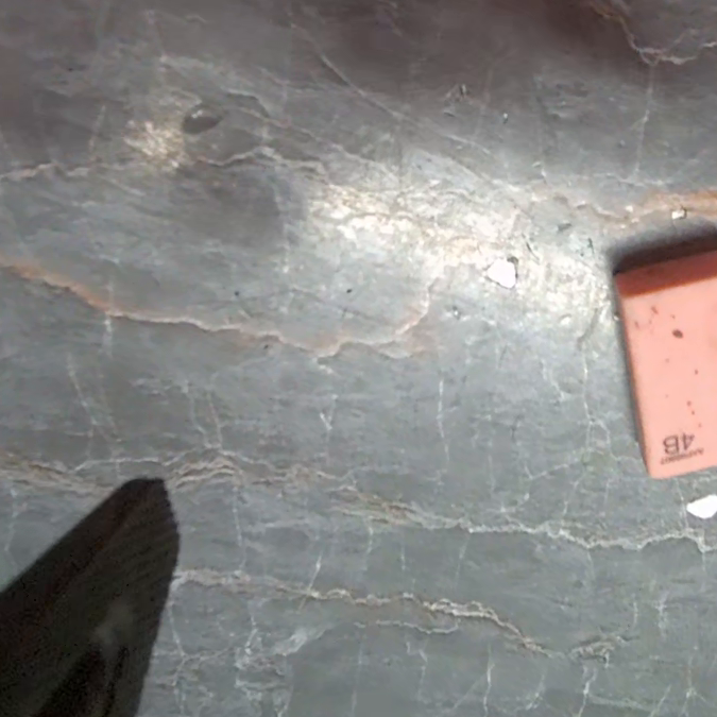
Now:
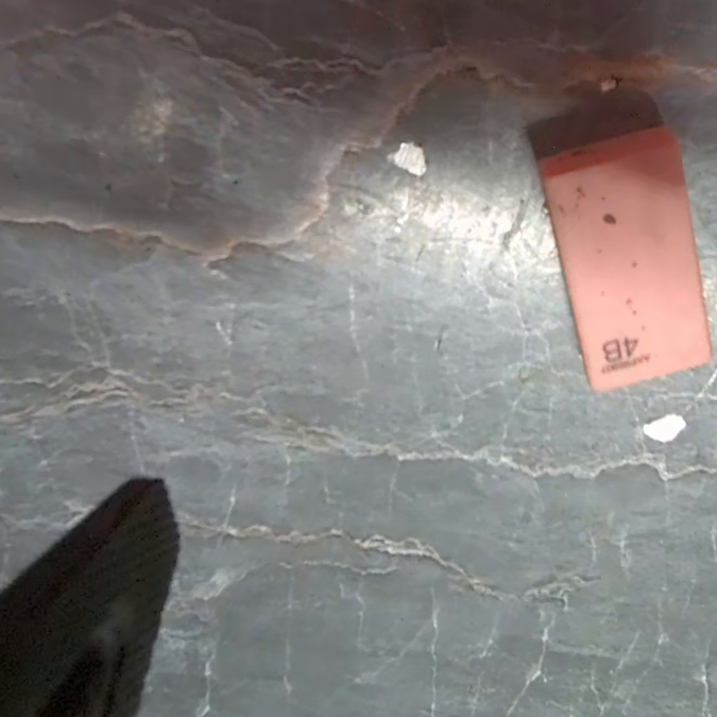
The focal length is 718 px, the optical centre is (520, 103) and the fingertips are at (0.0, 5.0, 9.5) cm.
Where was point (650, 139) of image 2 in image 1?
[714, 264]
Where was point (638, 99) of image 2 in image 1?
[703, 226]
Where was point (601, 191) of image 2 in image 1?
[672, 310]
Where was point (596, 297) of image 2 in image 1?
[661, 399]
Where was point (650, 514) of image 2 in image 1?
[688, 582]
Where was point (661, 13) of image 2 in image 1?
out of view
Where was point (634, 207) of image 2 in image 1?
[699, 324]
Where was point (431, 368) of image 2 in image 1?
[505, 452]
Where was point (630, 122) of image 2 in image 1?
[694, 245]
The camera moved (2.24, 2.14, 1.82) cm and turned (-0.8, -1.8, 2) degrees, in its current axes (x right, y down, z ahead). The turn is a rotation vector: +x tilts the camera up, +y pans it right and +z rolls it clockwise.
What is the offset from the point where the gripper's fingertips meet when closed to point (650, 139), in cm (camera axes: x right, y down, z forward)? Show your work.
Match in image 1: (714, 264)
Lens distortion: small, but non-square pixels can throw off triangulation
Estimated depth ≈ 12.7 cm
Right of the camera = (x − centre x) × depth / focal length = (650 − 520) × 12.7 / 718 = 2.3 cm
Down from the camera = (y − centre y) × depth / focal length = (139 − 103) × 12.7 / 718 = 0.6 cm
Offset = (right, down, depth) − fingertips = (2.3, 0.6, 12.7) − (0.0, 5.0, 9.5) = (2.3, -4.4, 3.2) cm
Between the fingers? no
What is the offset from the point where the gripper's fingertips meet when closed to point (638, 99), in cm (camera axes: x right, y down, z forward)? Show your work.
Match in image 1: (703, 226)
Lens distortion: small, but non-square pixels can throw off triangulation
Estimated depth ≈ 13.2 cm
Right of the camera = (x − centre x) × depth / focal length = (638 − 520) × 13.2 / 718 = 2.2 cm
Down from the camera = (y − centre y) × depth / focal length = (99 − 103) × 13.2 / 718 = -0.1 cm
Offset = (right, down, depth) − fingertips = (2.2, -0.1, 13.2) − (0.0, 5.0, 9.5) = (2.2, -5.1, 3.7) cm
Between the fingers? no
